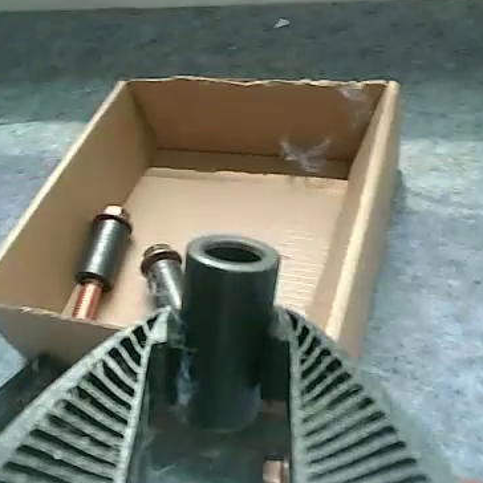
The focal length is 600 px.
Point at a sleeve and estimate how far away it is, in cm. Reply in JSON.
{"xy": [230, 289], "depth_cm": 10.2}
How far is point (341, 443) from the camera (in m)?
0.08
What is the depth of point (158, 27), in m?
0.48
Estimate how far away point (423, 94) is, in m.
0.35
